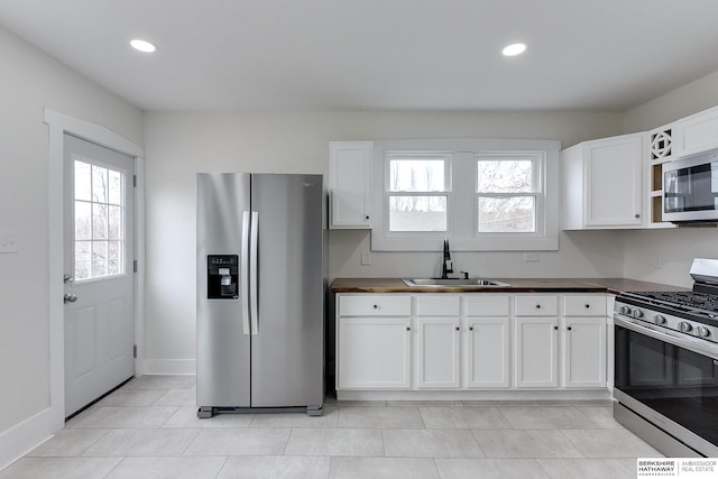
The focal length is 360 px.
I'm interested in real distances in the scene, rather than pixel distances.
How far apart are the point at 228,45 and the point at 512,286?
8.62ft

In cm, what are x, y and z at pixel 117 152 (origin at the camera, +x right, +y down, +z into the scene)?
(-205, -74, 308)

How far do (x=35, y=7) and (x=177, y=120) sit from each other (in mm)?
1531

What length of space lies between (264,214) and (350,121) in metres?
1.36

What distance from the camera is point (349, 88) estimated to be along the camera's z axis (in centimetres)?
286

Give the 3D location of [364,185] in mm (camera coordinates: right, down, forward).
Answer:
(44, -470, 3162)

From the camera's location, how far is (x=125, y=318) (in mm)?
3213

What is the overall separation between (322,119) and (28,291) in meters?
2.51

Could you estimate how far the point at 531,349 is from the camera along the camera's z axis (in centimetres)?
284

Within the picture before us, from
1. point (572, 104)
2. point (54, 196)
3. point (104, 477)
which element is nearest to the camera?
point (104, 477)

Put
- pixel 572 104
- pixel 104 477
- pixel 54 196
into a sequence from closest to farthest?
pixel 104 477
pixel 54 196
pixel 572 104

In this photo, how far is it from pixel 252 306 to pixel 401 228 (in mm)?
1566

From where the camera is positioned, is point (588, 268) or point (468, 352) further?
point (588, 268)

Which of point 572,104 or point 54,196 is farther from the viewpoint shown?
point 572,104

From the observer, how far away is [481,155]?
11.3ft

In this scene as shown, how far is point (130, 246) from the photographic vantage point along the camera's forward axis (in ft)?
10.8

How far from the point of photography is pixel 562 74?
263 cm

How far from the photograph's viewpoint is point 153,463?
82.4 inches

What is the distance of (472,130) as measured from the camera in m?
3.40

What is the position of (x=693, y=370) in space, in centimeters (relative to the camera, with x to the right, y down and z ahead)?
(183, 72, 198)

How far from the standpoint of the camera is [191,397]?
117 inches

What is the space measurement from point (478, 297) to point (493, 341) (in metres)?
0.37

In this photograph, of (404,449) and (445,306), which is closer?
(404,449)
